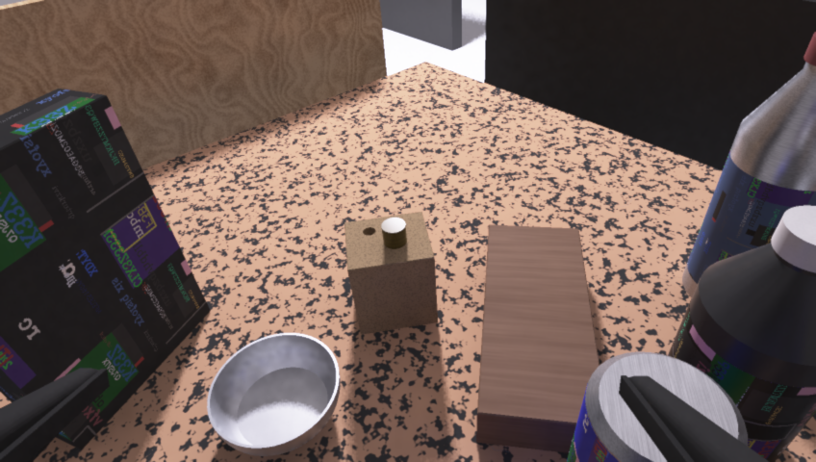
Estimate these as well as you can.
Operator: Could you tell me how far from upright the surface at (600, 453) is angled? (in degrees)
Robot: 0 deg
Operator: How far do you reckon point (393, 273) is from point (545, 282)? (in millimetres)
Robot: 112mm
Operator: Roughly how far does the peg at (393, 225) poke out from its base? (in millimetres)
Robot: 15mm
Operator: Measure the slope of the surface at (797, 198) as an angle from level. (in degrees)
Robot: 90 deg
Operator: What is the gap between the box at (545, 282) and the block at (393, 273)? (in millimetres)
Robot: 35mm
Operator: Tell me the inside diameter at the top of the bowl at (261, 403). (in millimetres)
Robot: 79mm
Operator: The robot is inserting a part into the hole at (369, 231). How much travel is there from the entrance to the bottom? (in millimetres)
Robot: 7mm
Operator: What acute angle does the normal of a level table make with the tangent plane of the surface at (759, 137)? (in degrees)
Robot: 27 deg
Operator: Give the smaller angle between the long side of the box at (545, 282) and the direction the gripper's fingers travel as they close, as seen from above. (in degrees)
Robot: 82 deg
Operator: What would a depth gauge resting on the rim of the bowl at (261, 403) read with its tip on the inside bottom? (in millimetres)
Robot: 24mm
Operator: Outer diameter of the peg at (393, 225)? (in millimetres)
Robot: 17mm
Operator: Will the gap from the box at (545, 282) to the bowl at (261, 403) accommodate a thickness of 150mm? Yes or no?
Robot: No
